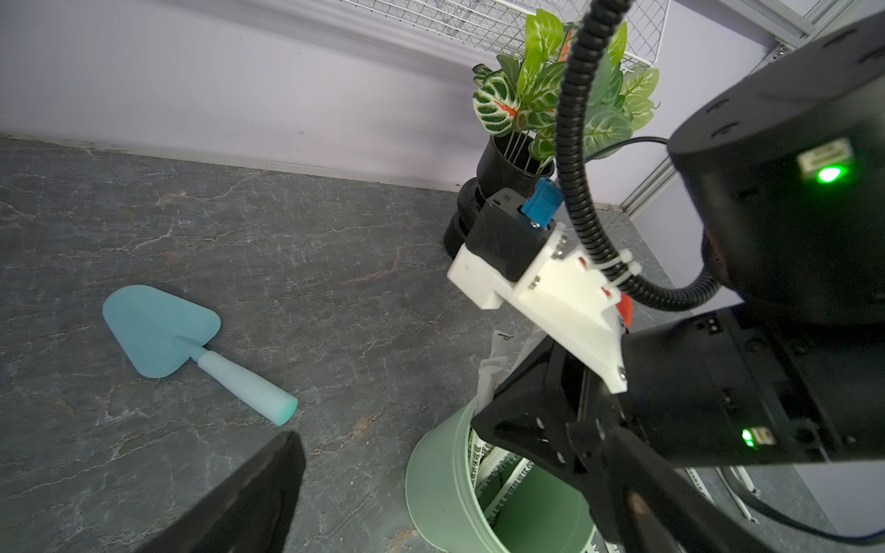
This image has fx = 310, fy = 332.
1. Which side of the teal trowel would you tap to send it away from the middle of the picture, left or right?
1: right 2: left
1: right
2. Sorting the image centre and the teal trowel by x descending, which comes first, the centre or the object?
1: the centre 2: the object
1: the centre
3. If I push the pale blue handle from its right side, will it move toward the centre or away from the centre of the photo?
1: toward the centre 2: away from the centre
2: away from the centre
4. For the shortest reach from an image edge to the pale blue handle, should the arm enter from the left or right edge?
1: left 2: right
1: left
